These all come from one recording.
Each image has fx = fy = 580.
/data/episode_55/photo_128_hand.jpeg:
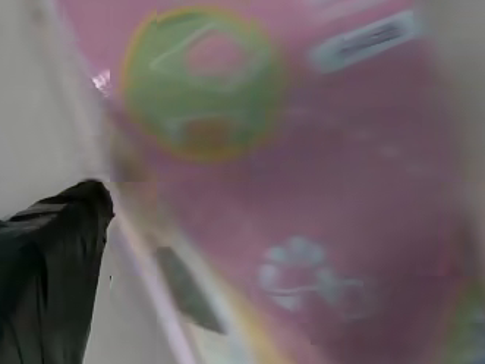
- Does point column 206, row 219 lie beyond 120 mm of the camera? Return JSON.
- {"estimate": false}
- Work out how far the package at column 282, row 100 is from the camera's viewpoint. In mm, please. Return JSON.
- {"estimate_mm": 85}
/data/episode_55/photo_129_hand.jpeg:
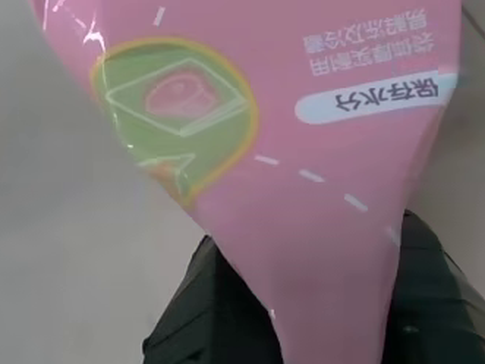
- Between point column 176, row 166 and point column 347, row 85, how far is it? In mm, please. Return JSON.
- {"estimate_mm": 23}
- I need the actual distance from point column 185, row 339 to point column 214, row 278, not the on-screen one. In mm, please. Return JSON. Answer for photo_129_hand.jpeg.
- {"estimate_mm": 9}
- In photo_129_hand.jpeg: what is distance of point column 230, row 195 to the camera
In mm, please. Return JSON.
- {"estimate_mm": 67}
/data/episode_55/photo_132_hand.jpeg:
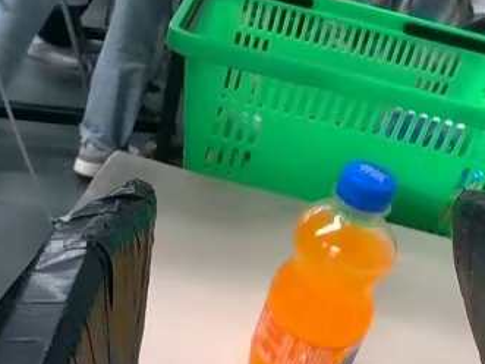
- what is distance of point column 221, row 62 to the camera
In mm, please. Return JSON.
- {"estimate_mm": 514}
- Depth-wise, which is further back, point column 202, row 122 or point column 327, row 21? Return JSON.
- {"estimate": "point column 327, row 21"}
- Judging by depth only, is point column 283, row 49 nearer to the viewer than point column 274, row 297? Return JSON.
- {"estimate": false}
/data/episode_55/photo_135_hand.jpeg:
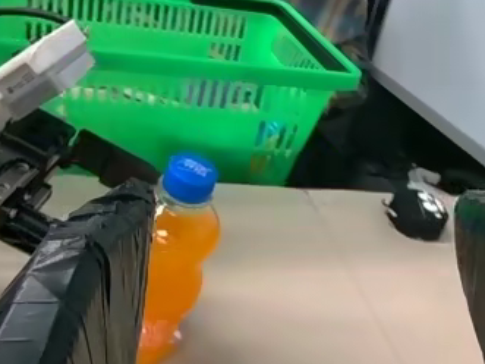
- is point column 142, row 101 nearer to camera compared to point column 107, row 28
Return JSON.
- {"estimate": true}
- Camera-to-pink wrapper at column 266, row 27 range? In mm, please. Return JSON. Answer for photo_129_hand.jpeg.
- {"estimate_mm": 70}
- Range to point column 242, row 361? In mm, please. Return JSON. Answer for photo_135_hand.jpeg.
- {"estimate_mm": 403}
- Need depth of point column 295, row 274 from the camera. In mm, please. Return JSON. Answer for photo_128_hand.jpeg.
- {"estimate_mm": 88}
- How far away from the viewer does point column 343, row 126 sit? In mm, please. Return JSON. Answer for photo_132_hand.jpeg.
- {"estimate_mm": 541}
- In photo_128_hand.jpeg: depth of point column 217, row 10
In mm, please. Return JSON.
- {"estimate_mm": 81}
